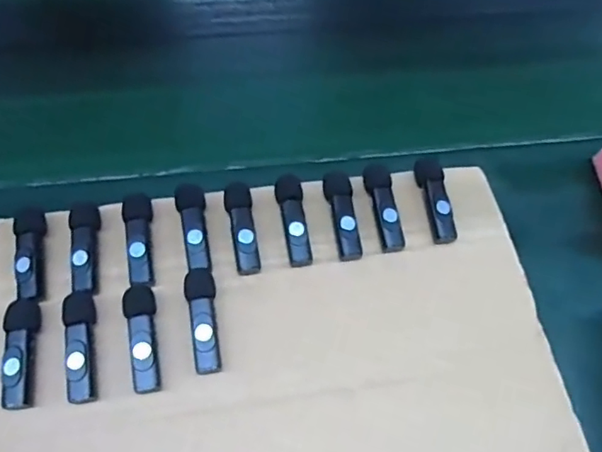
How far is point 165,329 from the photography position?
13.69 inches

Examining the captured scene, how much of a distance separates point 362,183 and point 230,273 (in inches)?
4.44

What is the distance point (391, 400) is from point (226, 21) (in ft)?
1.363

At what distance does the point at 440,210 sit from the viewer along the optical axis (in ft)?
1.269

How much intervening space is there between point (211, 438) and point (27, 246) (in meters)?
0.170

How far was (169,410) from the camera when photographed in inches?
13.04

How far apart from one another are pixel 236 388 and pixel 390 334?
10.4 cm

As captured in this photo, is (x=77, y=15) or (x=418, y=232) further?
(x=77, y=15)

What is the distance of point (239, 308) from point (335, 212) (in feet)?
0.303

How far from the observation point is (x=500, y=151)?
1.623 feet

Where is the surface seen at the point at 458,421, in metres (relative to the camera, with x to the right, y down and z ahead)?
(0.094, 0.117, 0.337)

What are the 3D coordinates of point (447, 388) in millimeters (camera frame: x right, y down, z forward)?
(90, 100, 348)

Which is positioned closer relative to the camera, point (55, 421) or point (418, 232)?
point (55, 421)

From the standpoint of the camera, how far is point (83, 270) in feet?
1.176

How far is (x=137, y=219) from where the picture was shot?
1.243ft

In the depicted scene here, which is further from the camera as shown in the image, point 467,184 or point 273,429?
point 467,184

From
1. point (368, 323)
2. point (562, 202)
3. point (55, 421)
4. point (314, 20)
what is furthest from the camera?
point (314, 20)

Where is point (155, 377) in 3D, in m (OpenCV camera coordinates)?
(-0.086, 0.090, 0.332)

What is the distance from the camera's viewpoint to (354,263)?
14.86 inches

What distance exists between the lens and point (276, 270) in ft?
1.225

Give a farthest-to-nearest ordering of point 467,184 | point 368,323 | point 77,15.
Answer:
point 77,15 → point 467,184 → point 368,323

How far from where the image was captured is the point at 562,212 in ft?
1.503

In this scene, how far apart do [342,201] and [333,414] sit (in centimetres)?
14.0
